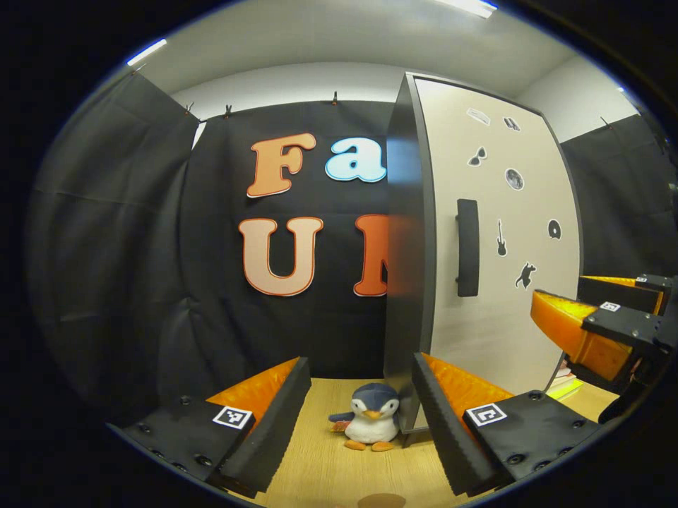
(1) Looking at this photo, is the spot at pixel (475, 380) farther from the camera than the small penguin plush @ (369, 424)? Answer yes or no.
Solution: no
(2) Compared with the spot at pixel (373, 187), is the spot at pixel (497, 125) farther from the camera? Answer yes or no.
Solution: no
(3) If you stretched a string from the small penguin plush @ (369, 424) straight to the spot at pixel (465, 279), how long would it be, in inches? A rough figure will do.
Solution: I'd say 16 inches.
